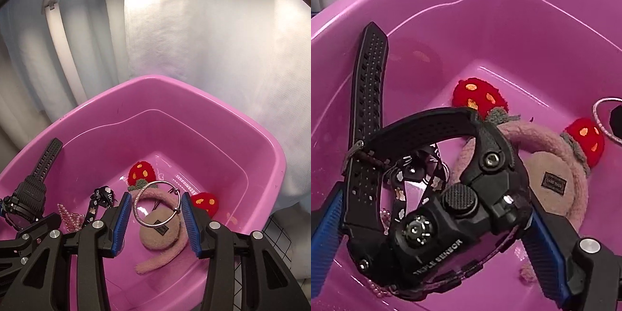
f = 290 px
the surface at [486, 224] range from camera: 8.6 cm.
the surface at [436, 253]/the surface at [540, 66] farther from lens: The surface at [540, 66].
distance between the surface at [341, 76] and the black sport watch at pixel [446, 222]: 11.7 cm.
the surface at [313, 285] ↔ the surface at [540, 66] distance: 32.2 cm.
